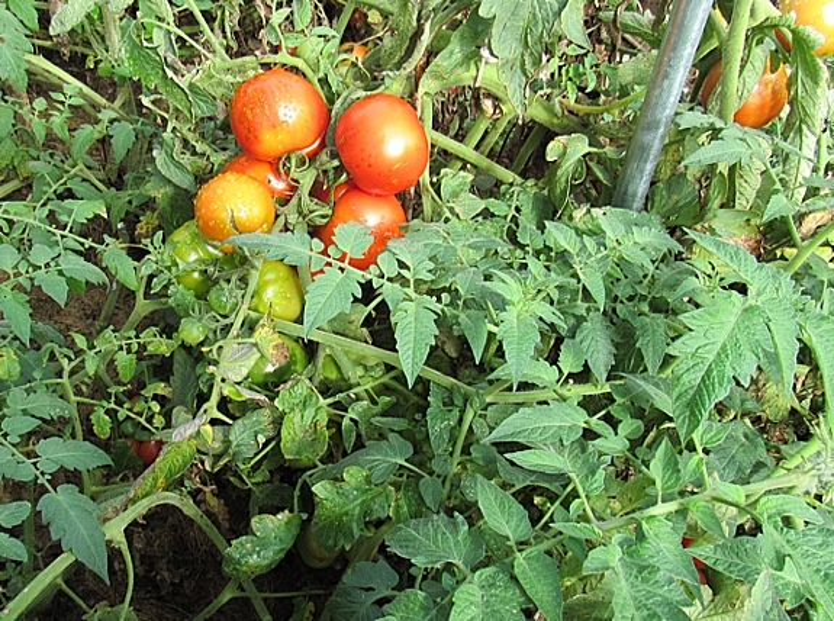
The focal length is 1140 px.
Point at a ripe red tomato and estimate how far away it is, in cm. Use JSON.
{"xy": [382, 144], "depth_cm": 78.6}
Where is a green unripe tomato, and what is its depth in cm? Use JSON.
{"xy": [193, 257], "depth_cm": 84.4}
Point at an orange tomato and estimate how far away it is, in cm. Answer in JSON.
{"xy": [757, 99], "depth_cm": 80.4}
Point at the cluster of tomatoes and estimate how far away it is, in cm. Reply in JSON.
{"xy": [267, 183], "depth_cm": 83.7}
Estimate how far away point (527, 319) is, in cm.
65.3
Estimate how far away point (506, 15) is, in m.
0.731
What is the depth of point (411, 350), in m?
0.646
